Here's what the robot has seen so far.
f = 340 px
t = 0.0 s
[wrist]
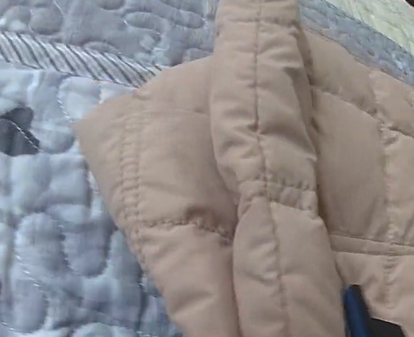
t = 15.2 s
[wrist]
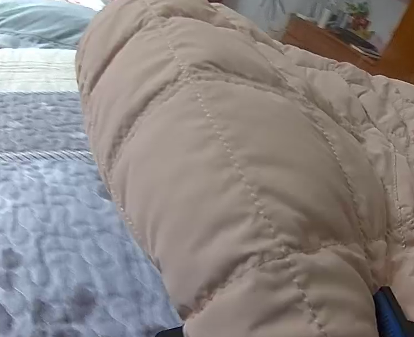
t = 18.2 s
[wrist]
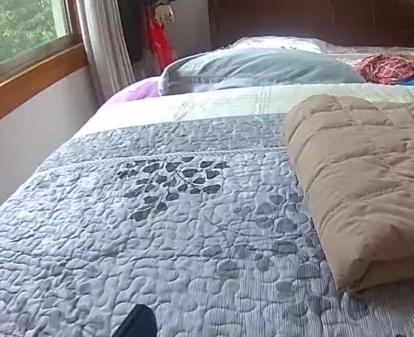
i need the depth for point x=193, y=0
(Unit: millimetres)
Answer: 2697 mm.
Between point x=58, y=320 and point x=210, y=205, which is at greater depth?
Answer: Point x=210, y=205.
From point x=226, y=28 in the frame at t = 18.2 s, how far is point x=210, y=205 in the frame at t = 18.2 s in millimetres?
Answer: 2577 mm.
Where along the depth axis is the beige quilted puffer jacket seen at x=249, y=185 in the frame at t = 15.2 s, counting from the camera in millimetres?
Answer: 92 mm.
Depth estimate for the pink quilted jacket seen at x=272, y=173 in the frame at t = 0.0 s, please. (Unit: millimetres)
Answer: 101 mm.
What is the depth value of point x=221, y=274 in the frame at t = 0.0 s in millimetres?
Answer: 97 mm.
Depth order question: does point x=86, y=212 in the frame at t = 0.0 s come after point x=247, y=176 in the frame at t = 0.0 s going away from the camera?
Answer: Yep.
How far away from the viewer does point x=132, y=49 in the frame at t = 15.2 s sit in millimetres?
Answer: 144 mm.
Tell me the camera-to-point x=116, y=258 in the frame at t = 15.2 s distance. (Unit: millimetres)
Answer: 268 mm.
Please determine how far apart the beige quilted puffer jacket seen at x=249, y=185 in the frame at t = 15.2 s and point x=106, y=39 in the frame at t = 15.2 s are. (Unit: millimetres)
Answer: 114 mm.
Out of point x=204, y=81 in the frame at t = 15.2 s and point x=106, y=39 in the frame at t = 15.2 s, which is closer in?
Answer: Point x=204, y=81 in the frame at t = 15.2 s.
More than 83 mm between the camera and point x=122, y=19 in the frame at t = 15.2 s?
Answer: Yep.
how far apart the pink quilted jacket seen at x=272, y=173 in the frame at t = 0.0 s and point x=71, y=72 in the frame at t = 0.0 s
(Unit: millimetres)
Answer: 106 mm.
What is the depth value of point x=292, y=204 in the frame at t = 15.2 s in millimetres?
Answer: 89 mm.
